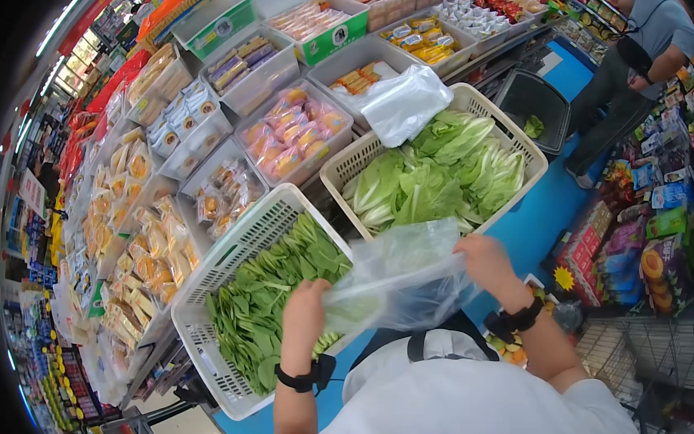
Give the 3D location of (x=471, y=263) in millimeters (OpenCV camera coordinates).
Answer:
(205, 76, 379)

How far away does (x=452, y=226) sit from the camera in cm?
51.0

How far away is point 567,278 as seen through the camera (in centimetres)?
91.2

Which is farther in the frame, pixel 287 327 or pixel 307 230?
pixel 307 230

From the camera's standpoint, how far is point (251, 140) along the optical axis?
760 millimetres

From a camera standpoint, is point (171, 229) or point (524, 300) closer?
point (524, 300)

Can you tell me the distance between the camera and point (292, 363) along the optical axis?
34.7cm

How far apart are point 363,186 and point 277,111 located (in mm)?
374

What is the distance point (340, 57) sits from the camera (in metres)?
0.799

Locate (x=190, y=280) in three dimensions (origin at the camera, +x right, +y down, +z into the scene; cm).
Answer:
(-48.9, 18.2, 65.9)

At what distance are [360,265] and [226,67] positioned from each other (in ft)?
2.646

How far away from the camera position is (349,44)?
0.764 m

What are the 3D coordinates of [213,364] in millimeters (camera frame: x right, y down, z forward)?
(-444, 452, 627)

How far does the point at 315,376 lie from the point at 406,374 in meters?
0.174

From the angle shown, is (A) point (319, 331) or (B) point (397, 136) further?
(B) point (397, 136)

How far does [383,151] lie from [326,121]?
221mm

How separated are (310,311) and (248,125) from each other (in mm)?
664

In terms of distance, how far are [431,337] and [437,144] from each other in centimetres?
55.8

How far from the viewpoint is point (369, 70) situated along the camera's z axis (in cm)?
85.6

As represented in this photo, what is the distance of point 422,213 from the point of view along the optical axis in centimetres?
71.8

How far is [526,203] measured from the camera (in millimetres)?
1327
